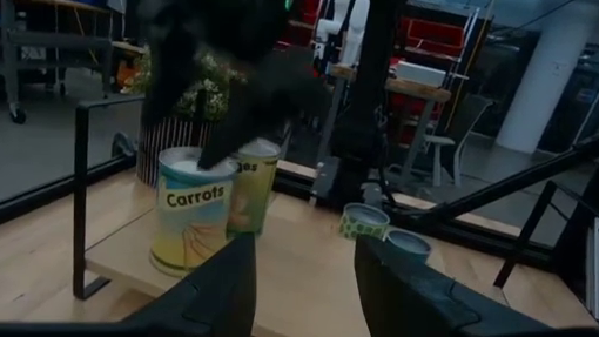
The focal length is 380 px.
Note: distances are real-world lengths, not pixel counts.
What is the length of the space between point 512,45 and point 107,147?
454.6cm

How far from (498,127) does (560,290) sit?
4335 millimetres

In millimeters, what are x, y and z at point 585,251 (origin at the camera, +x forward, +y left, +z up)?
(601, -441, -129)

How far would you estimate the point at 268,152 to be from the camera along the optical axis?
39.4cm

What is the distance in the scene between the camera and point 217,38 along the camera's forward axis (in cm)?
28.9

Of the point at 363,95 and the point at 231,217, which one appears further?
the point at 363,95

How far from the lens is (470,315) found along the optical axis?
0.206 feet

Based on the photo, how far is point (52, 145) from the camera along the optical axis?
2.759 metres

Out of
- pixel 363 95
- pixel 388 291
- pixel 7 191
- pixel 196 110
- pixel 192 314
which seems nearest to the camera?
pixel 192 314

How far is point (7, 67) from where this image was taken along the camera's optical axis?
3.061 m

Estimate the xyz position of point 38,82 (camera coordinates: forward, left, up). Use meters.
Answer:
(3.653, 2.594, 0.853)

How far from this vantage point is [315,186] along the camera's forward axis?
2.253 feet

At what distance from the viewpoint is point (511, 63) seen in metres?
4.216

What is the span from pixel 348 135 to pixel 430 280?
0.552 m

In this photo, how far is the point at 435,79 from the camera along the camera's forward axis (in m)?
2.523

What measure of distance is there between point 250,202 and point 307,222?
0.695 ft

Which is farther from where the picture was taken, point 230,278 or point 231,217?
point 231,217

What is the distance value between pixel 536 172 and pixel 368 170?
9.83 inches

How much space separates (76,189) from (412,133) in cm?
270.9

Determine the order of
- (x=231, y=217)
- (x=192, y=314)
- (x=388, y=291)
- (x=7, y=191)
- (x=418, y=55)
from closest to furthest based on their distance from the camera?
(x=192, y=314) < (x=388, y=291) < (x=231, y=217) < (x=7, y=191) < (x=418, y=55)

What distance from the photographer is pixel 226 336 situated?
6.5 centimetres

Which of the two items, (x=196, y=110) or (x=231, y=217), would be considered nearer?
(x=231, y=217)

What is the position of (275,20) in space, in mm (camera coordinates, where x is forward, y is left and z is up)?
(285, 18, 109)
